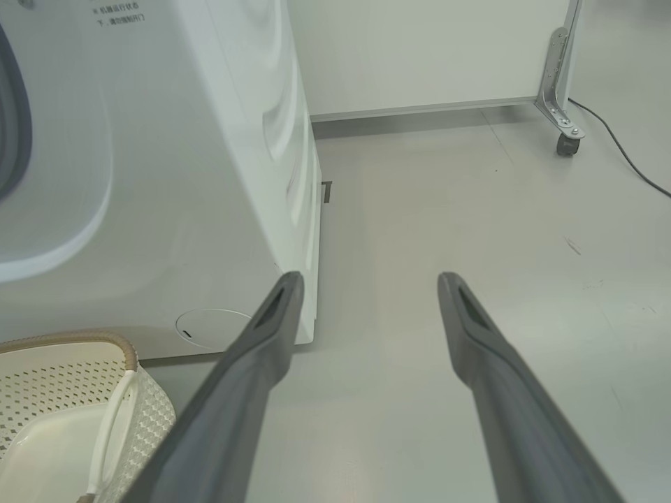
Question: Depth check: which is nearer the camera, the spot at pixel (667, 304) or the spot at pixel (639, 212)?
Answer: spot at pixel (667, 304)

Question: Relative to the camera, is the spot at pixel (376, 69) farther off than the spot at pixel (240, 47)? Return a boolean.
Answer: true

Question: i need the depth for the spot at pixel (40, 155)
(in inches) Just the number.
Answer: 10.9

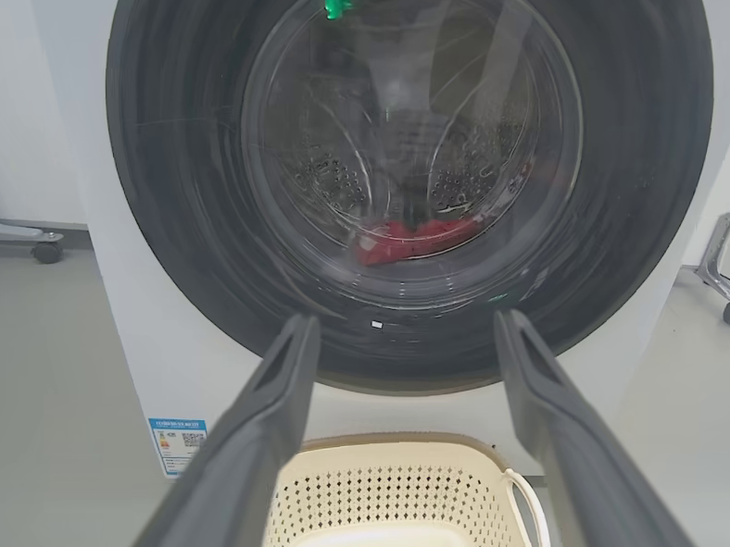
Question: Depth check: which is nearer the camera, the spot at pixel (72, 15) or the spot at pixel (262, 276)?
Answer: spot at pixel (72, 15)

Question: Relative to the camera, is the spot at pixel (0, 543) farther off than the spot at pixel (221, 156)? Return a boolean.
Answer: true

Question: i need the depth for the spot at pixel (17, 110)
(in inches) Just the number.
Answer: 33.7

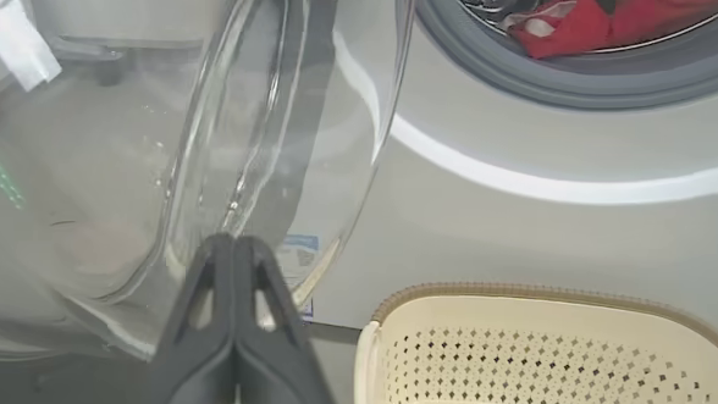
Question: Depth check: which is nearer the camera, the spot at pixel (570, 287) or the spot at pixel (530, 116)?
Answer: spot at pixel (530, 116)

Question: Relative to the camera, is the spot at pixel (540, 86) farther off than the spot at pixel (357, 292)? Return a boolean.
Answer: false

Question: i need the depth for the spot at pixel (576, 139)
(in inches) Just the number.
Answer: 19.2

